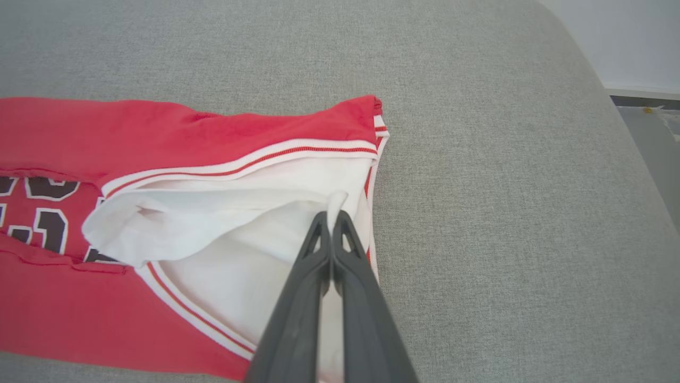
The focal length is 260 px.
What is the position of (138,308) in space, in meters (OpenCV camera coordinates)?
(-0.121, 0.059, 0.151)

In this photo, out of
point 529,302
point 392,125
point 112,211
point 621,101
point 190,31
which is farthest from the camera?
point 621,101

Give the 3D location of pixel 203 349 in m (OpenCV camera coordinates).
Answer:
(-0.080, 0.080, 0.146)

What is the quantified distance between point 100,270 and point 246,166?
111mm

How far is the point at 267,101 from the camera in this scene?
21.0 cm

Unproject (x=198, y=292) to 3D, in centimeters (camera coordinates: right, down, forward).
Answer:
(-8.5, 4.9, 15.3)

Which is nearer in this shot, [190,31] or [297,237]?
[297,237]

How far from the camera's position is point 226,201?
0.156 m

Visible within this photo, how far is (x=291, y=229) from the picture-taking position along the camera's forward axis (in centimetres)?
15.5

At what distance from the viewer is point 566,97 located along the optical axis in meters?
0.246

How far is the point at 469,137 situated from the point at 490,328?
0.145m

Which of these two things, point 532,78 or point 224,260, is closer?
point 224,260

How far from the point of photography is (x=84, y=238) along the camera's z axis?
0.163 meters

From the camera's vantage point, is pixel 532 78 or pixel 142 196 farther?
pixel 532 78

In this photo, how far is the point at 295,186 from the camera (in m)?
0.158

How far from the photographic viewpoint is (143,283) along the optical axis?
0.155 m

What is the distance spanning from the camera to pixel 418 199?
190mm

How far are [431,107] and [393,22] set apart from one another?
0.389ft

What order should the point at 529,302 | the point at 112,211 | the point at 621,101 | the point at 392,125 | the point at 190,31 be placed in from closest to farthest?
the point at 112,211 → the point at 529,302 → the point at 392,125 → the point at 190,31 → the point at 621,101

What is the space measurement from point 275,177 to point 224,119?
0.070m

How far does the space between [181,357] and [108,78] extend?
236mm

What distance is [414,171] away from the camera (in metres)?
0.197

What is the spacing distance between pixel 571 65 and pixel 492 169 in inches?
7.66
